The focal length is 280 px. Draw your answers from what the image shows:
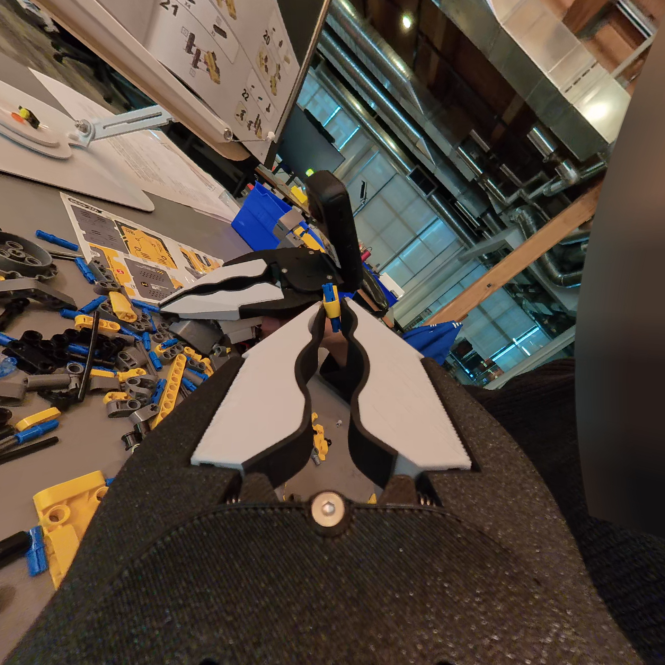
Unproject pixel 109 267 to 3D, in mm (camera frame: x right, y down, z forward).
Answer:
(-191, -56, 238)

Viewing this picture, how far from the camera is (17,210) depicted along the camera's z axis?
8.13 inches

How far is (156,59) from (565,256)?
448.7 cm

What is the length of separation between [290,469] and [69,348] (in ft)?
0.567

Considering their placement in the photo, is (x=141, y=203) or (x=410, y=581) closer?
(x=410, y=581)

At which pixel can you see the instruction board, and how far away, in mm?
(215,54), 253 mm

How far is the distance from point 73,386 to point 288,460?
15.2 cm

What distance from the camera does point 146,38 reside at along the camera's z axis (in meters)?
0.218

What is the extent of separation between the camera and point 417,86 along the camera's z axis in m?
4.016

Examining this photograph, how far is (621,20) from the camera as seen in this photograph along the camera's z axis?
2.159 metres

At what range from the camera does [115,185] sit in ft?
1.086

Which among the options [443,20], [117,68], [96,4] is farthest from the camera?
[443,20]

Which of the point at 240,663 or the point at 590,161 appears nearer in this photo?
the point at 240,663

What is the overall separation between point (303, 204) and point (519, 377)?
4325mm

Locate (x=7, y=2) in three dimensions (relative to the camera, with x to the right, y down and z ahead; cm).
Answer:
(-291.4, -295.8, 250.1)

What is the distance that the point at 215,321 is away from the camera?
10.17 inches

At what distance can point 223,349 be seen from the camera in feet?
0.842

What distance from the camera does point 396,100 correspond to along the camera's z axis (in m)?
4.684
